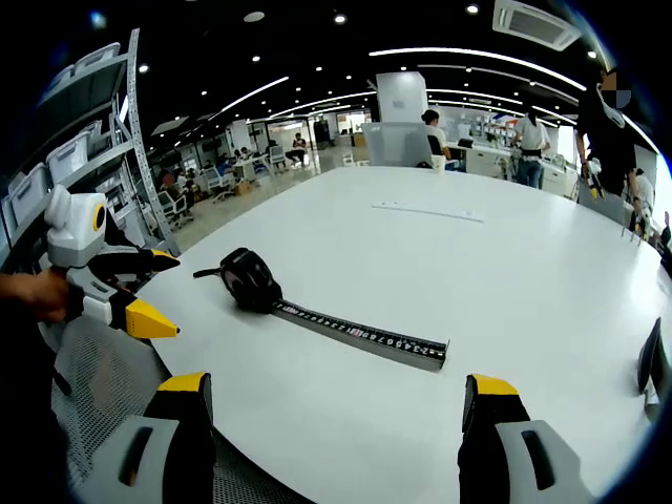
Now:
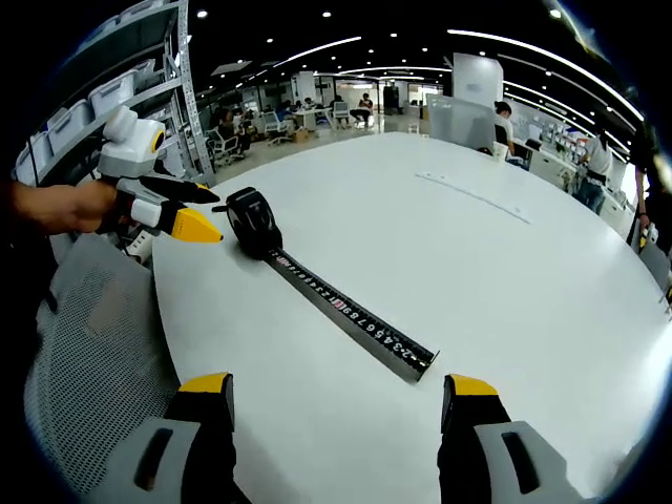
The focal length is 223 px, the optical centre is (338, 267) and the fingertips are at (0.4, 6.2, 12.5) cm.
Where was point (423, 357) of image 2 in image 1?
[439, 348]
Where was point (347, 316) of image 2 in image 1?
[367, 339]
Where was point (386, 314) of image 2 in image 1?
[396, 328]
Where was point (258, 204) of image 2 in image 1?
[257, 262]
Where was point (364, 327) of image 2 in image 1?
[385, 342]
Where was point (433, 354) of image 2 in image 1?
[445, 344]
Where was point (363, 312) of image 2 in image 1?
[379, 332]
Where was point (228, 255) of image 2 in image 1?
[231, 316]
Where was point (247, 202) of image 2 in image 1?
[245, 262]
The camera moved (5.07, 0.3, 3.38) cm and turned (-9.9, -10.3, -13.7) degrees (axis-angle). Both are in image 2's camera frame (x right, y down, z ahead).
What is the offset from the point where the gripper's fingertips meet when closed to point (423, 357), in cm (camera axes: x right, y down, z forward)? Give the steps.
In image 1: (439, 348)
Lens distortion: too large to triangulate
Depth by eye ≈ 16.0 cm
Right of the camera ≈ 6.8 cm
Down from the camera ≈ 7.2 cm
Offset = (right, down, depth) − fingertips = (6.8, 7.2, 16.0) − (0.4, 6.2, 12.5) = (6.4, 1.0, 3.5) cm
Between the fingers? no
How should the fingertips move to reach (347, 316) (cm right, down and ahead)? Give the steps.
In image 1: (367, 339)
Lens distortion: small
Corrected for the turn = (367, 339) rotated by (9.9, 10.3, 13.7) degrees = (393, 310)
Parallax in x = 393 − 347 = 46 px
Pixels from centre = 393 − 338 = 55 px
Depth = (focal length × move right − pixels from centre × move ahead) / parallax = (223 × 5.07 − 55 × 3.38) / 46 = (1130.61 − 185.9) / 46 = 944.71 / 46 = 20.5 cm
Right of the camera = (x − centre x) × depth / focal length = (347 − 338) × 20.5 / 223 = 0.8 cm
Down from the camera = (y − centre y) × depth / focal length = (316 − 267) × 20.5 / 223 = 4.5 cm
Offset = (right, down, depth) − fingertips = (0.8, 4.5, 20.5) − (0.4, 6.2, 12.5) = (0.4, -1.7, 8.0) cm
Between the fingers? no
